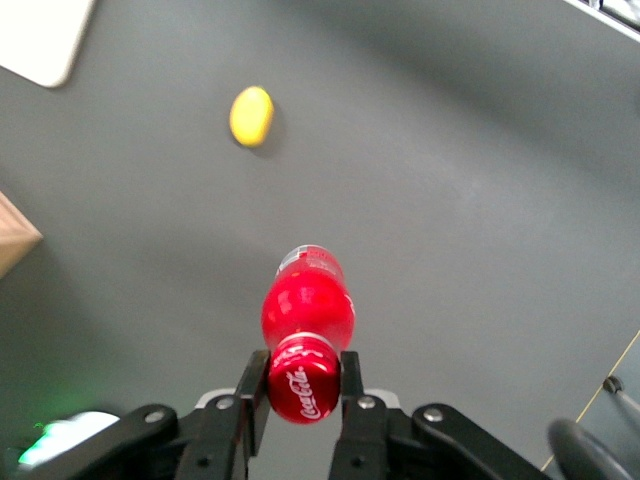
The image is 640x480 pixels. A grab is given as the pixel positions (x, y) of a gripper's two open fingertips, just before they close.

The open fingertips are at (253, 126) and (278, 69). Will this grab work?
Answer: No

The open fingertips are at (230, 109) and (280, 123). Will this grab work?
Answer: Yes

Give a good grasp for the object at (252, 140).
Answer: [[237, 143], [272, 93]]

